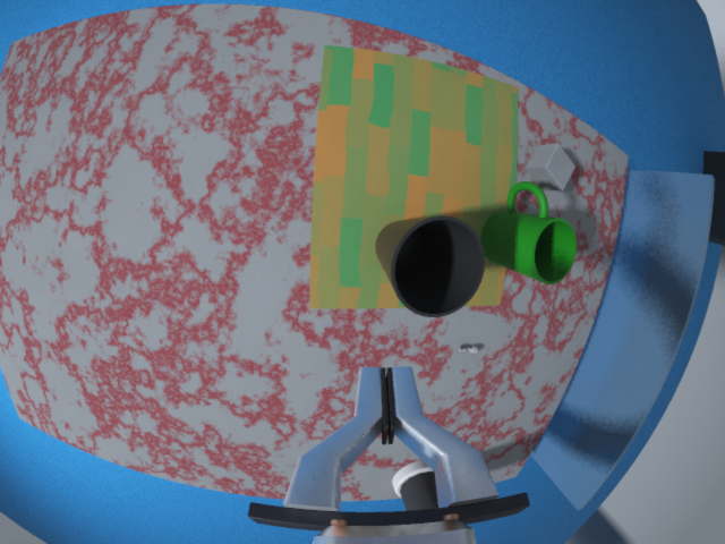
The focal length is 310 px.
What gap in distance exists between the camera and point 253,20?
0.242m

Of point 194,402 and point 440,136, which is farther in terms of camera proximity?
point 194,402

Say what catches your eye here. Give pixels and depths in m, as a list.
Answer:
- bolt (470, 349): 0.379 m
- mug (521, 235): 0.277 m
- cup (432, 263): 0.313 m
- cube (549, 167): 0.301 m

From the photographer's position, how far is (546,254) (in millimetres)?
312

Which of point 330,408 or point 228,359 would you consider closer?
point 228,359

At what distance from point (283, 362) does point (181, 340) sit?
0.421ft

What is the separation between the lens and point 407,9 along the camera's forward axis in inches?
33.14

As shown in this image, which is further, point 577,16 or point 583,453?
point 577,16

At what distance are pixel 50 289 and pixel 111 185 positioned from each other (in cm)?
18.7

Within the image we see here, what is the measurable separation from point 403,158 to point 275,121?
0.463 ft

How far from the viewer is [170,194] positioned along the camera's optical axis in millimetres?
275

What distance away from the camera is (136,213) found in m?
0.271

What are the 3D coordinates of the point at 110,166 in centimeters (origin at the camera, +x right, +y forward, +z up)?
(-28.8, 25.0, 12.1)

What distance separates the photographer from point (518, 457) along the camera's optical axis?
49.1cm

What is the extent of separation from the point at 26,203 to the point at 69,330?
0.190 meters

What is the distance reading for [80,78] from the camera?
0.207 m

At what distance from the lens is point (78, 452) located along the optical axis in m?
1.006

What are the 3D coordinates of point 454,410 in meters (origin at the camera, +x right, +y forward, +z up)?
(0.139, 0.413, -0.209)
